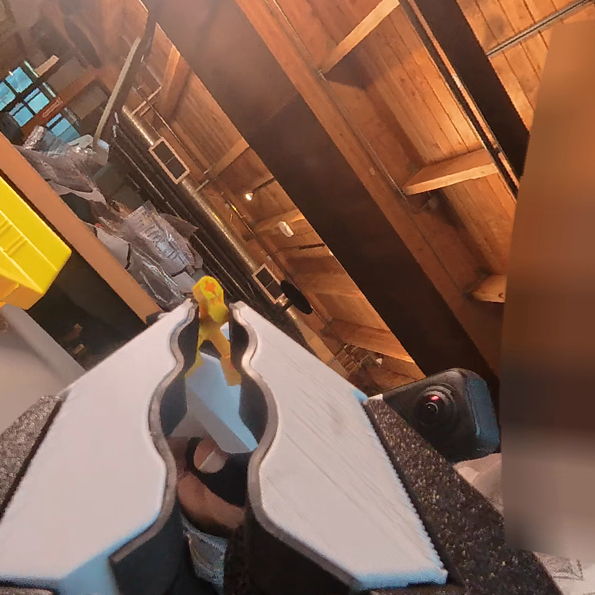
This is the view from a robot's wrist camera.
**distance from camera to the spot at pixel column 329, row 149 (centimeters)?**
Close to 434.6 centimetres.

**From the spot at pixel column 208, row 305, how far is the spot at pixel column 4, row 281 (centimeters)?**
Somewhere around 32.6 centimetres.

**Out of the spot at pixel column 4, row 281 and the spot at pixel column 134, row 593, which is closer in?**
The nearer one is the spot at pixel column 134, row 593.

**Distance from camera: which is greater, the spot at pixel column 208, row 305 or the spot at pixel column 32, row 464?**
The farther one is the spot at pixel column 208, row 305.

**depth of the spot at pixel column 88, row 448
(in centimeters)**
That's 7.6 centimetres.

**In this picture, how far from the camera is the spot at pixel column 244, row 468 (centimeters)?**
19.9 centimetres.

